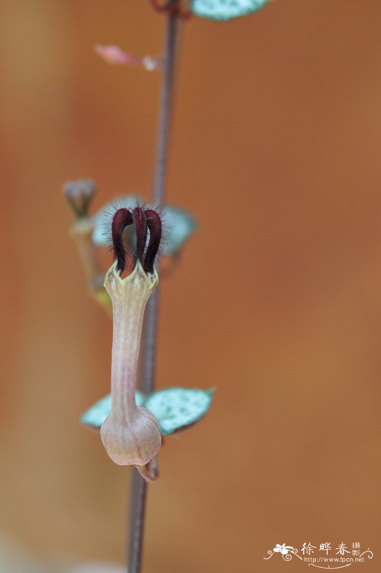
Give me the range from the camera to the slender flower tube @ <128, 324>.
A) 1.8 cm
B) 6.9 cm
C) 3.5 cm
D) 13.8 cm
=> B
Give the depth of the bulbous flower base relative to the camera.
A) 13.1 cm
B) 9.3 cm
C) 6.7 cm
=> C
Before I go further, how long is the slender flower tube @ <128, 324>?
A) 1.0 cm
B) 4.2 cm
C) 2.0 cm
=> C
